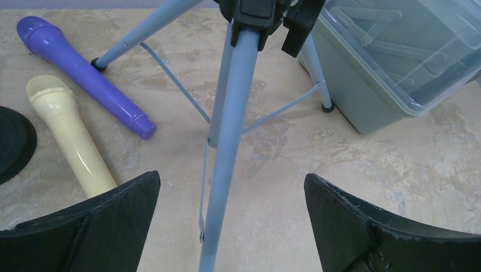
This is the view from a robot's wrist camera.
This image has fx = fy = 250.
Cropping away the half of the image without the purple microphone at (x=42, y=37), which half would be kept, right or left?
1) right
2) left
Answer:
2
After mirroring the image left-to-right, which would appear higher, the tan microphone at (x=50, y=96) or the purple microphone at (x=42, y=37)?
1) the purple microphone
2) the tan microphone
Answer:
1
